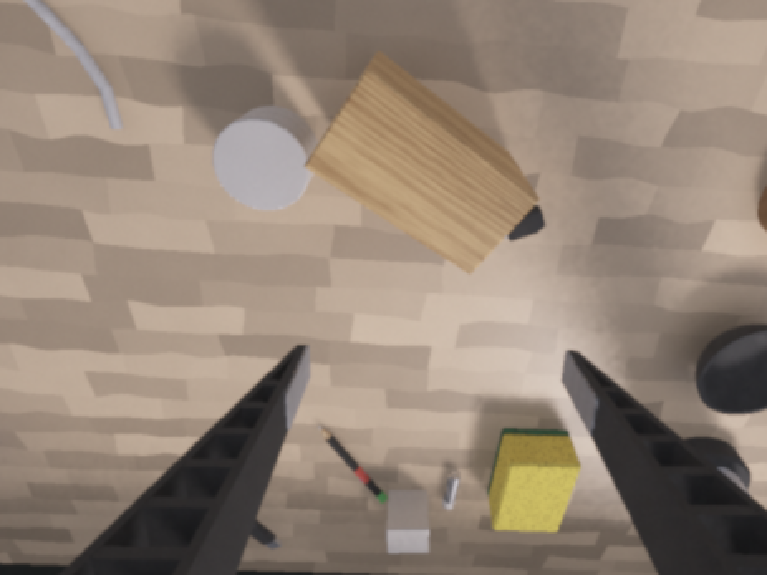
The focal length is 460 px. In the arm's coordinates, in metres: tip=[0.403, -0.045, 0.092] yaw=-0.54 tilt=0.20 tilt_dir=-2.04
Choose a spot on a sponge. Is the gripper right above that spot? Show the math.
Sponge: at (532, 479)
Going straight down, the gripper lands at: (426, 216)
Offset right in the image ≈ 0.090 m
Offset up in the image ≈ -0.206 m
Image right, in the arm's axes = (cos(yaw), sin(yaw)) = (cos(-0.54), sin(-0.54)) = (0.858, -0.514)
Image up, in the arm's axes = (-sin(yaw), cos(yaw)) = (0.514, 0.858)
Move = offset right · image right + offset up · image up = 0.090 · (0.858, -0.514) + (-0.206) · (0.514, 0.858) = (-0.029, -0.223) m
Goal = tip + move = (0.403, -0.045) + (-0.029, -0.223) = (0.374, -0.268) m
Distance to move = √((-0.029)² + (-0.223)²) = 0.225 m
Lined up (within 0.02 m)? 0.225 ≥ 0.02, so no
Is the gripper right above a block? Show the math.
Block: at (423, 166)
Going straight down, the gripper lands at: (426, 216)
Offset right in the image ≈ -0.006 m
Offset up in the image ≈ 0.056 m
Image right, in the arm's axes = (cos(yaw), sin(yaw)) = (cos(-0.54), sin(-0.54)) = (0.858, -0.514)
Image up, in the arm's axes = (-sin(yaw), cos(yaw)) = (0.514, 0.858)
Move = offset right · image right + offset up · image up = -0.006 · (0.858, -0.514) + 0.056 · (0.514, 0.858) = (0.024, 0.051) m
Goal = tip + move = (0.403, -0.045) + (0.024, 0.051) = (0.427, 0.006) m
Distance to move = √(0.024² + 0.051²) = 0.056 m
Lined up (within 0.02 m)? 0.056 ≥ 0.02, so no
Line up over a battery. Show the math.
Battery: at (451, 489)
Going straight down, the gripper lands at: (426, 216)
Offset right in the image ≈ 0.031 m
Offset up in the image ≈ -0.256 m
Image right, in the arm's axes = (cos(yaw), sin(yaw)) = (cos(-0.54), sin(-0.54)) = (0.858, -0.514)
Image up, in the arm's axes = (-sin(yaw), cos(yaw)) = (0.514, 0.858)
Move = offset right · image right + offset up · image up = 0.031 · (0.858, -0.514) + (-0.256) · (0.514, 0.858) = (-0.105, -0.236) m
Goal = tip + move = (0.403, -0.045) + (-0.105, -0.236) = (0.298, -0.281) m
Distance to move = √((-0.105)² + (-0.236)²) = 0.258 m
Lined up already (within 0.02 m)? 0.258 ≥ 0.02, so no
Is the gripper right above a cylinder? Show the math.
Cylinder: at (265, 158)
Going straight down, the gripper lands at: (426, 216)
Offset right in the image ≈ -0.085 m
Offset up in the image ≈ 0.045 m
Image right, in the arm's axes = (cos(yaw), sin(yaw)) = (cos(-0.54), sin(-0.54)) = (0.858, -0.514)
Image up, in the arm's axes = (-sin(yaw), cos(yaw)) = (0.514, 0.858)
Move = offset right · image right + offset up · image up = -0.085 · (0.858, -0.514) + 0.045 · (0.514, 0.858) = (-0.050, 0.082) m
Goal = tip + move = (0.403, -0.045) + (-0.050, 0.082) = (0.353, 0.037) m
Distance to move = √((-0.050)² + 0.082²) = 0.096 m
Lined up (within 0.02 m)? 0.096 ≥ 0.02, so no
